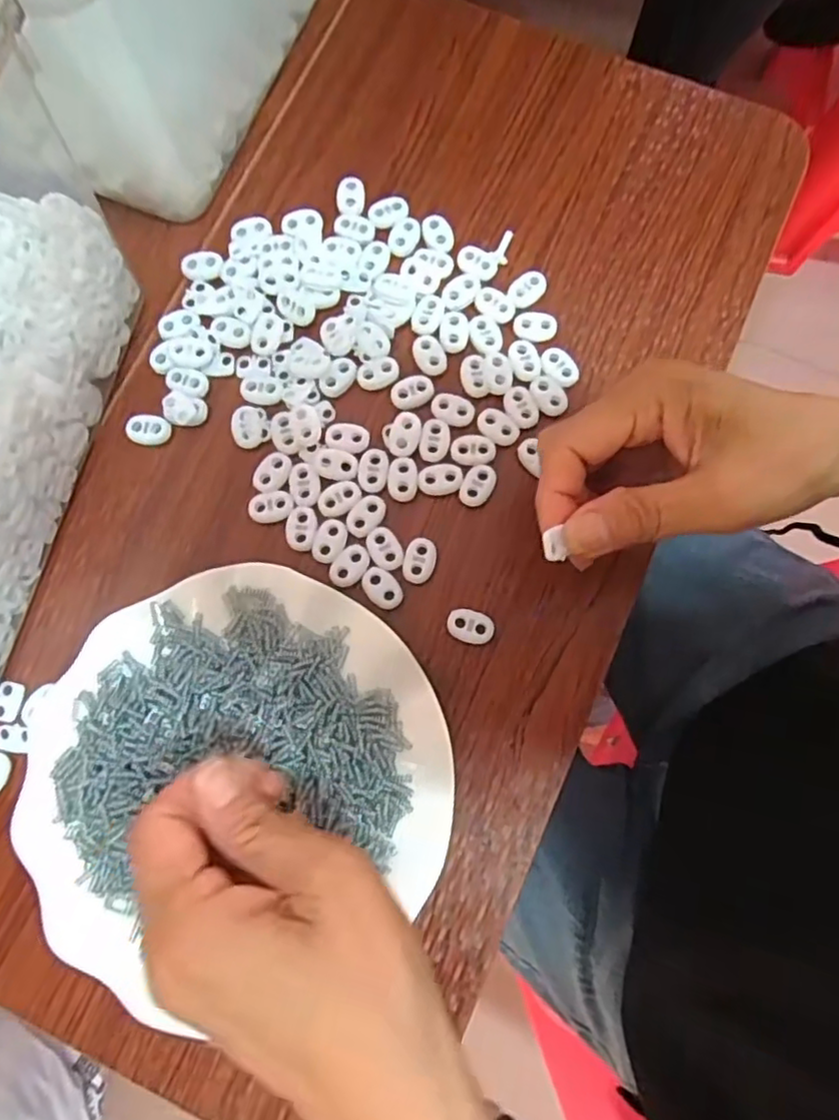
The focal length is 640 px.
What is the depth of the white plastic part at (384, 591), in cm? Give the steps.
Edges: (365, 572), (399, 606)
Real span ≈ 2.3 cm
Span in the image = √((399 − 365)² + (606 − 572)²) = 48 px
Distance from the camera = focal length × real span / span in the image = 640 × 2.3 / 48 = 30.7 cm
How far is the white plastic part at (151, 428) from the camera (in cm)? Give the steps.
Edges: (124, 430), (172, 430)
Real span ≈ 2.5 cm
Span in the image = 172 − 124 = 48 px
Distance from the camera = focal length × real span / span in the image = 640 × 2.5 / 48 = 33.3 cm
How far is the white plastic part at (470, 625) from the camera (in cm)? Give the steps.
Edges: (446, 627), (495, 627)
Real span ≈ 2.4 cm
Span in the image = 495 − 446 = 49 px
Distance from the camera = focal length × real span / span in the image = 640 × 2.4 / 49 = 31.3 cm
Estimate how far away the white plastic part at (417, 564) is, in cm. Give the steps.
Edges: (419, 537), (419, 585)
Real span ≈ 2.4 cm
Span in the image = 585 − 537 = 48 px
Distance from the camera = focal length × real span / span in the image = 640 × 2.4 / 48 = 32.0 cm
